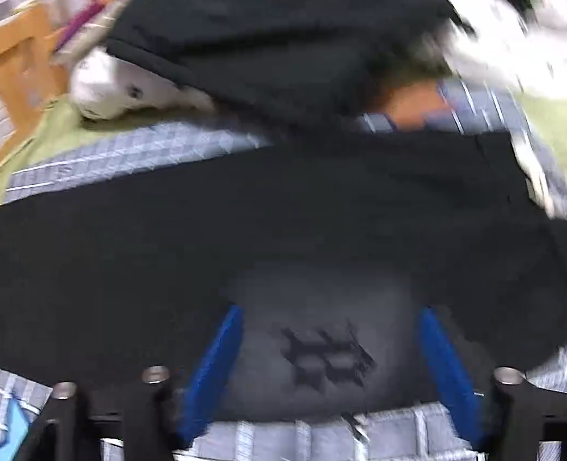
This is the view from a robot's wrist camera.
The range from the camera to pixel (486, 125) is 14.6 inches.
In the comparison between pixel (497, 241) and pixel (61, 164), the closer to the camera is pixel (497, 241).
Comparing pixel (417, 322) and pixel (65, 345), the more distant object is pixel (65, 345).
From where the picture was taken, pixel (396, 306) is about 9.2 inches away.
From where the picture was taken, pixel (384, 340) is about 8.7 inches away.
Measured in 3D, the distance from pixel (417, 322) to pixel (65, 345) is 12.6 inches.
